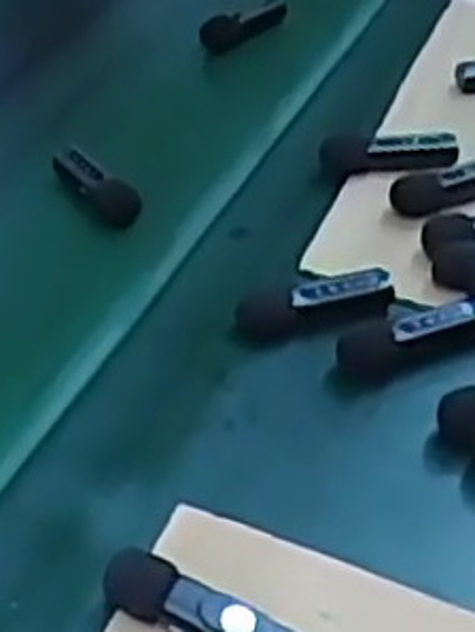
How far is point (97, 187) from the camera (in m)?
0.581
